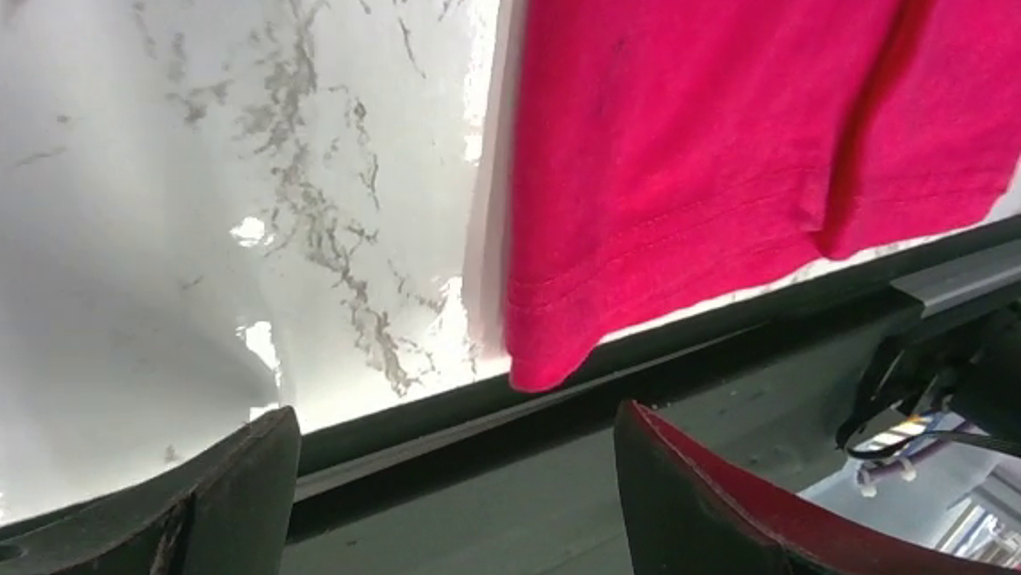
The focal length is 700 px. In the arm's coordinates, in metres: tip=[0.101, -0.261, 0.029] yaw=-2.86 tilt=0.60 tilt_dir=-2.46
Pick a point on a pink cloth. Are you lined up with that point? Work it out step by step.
Pink cloth: pixel (705, 45)
Going straight down, the gripper lands at: (399, 365)
Error right in the picture: about 0.074 m
Error up in the picture: about 0.064 m
Picture right, in the arm's axes = (cos(yaw), sin(yaw)) = (cos(-2.86), sin(-2.86)) = (-0.961, -0.278)
Picture up, in the arm's axes = (-sin(yaw), cos(yaw)) = (0.278, -0.961)
Move = error right * picture right + error up * picture up = 0.074 * (-0.961, -0.278) + 0.064 * (0.278, -0.961) = (-0.053, -0.082) m
New position = tip + move = (0.101, -0.261) + (-0.053, -0.082) = (0.048, -0.343) m
Distance to move = sqrt((-0.053)^2 + (-0.082)^2) = 0.098 m
Lined up (within 0.02 m)? 0.098 >= 0.02, so no
